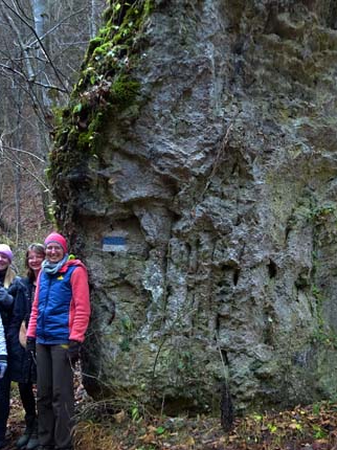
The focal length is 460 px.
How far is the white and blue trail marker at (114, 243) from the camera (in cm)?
537.9
